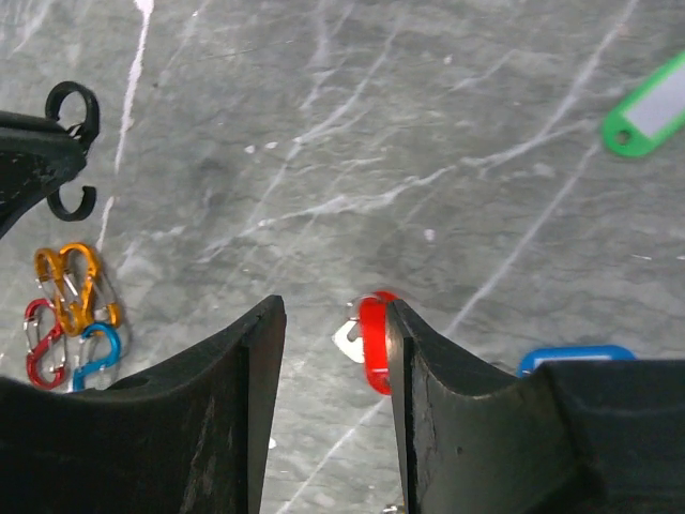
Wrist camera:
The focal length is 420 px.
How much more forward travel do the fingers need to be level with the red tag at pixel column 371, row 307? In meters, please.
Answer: 0.021m
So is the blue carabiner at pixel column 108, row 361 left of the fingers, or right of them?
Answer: left
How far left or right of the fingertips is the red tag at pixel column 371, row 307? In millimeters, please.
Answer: 13mm right
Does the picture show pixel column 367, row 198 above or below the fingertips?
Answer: above
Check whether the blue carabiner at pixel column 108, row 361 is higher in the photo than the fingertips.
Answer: no
